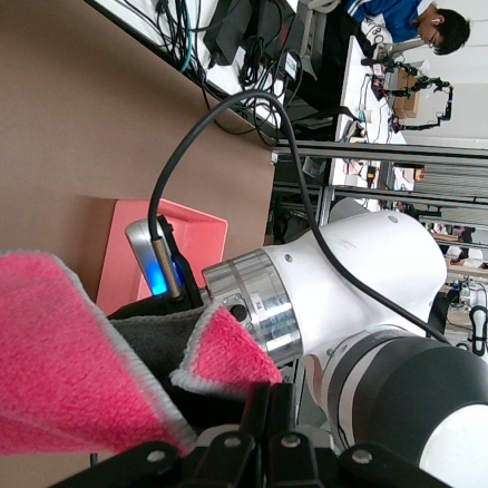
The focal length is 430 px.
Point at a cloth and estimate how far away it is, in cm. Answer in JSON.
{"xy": [39, 353], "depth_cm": 14.8}
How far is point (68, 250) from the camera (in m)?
0.735
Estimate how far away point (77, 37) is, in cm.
69.8
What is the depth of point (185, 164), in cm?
100.2
